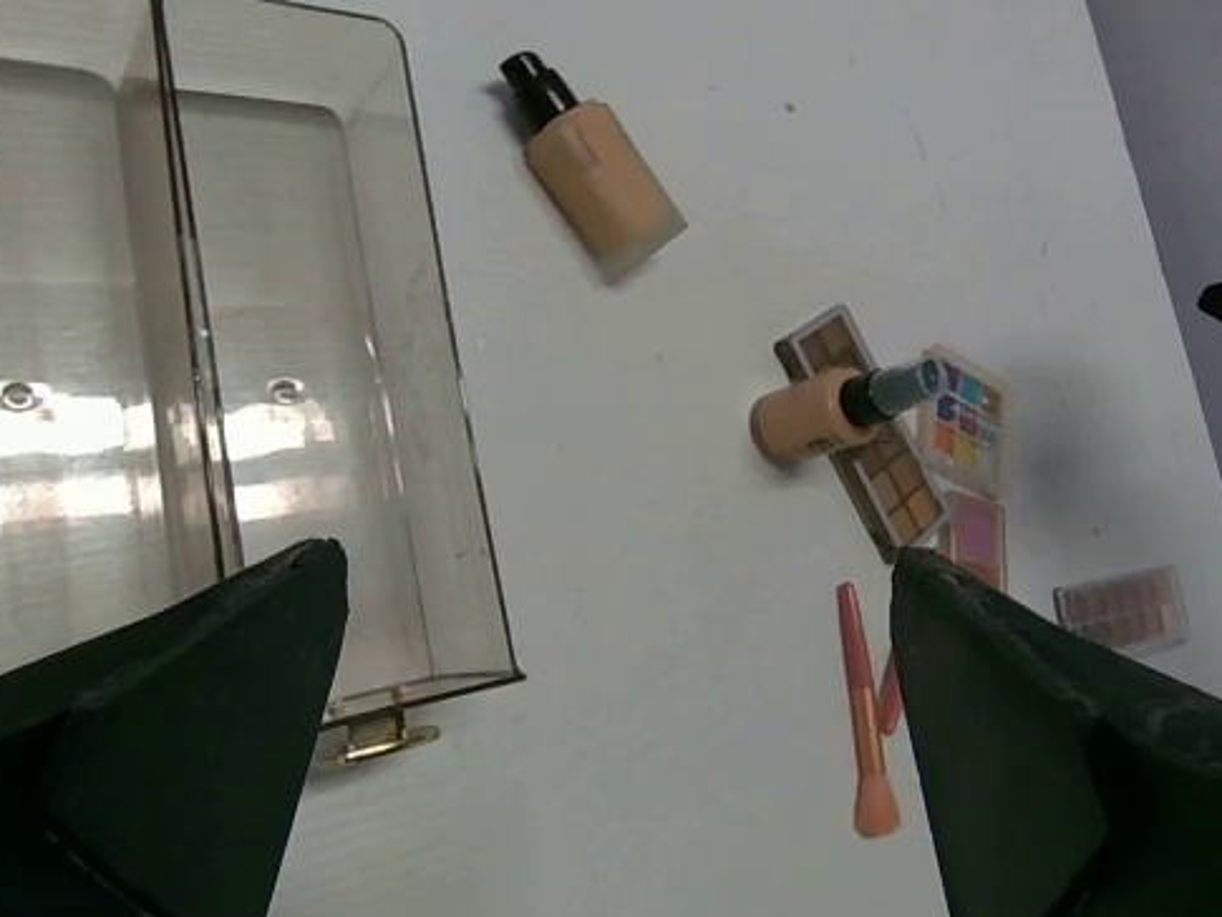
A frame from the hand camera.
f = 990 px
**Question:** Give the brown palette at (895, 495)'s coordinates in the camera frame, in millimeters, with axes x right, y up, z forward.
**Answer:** (128, -22, 514)

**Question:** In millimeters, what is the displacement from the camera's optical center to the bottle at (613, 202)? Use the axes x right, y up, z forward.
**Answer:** (-15, 105, 416)

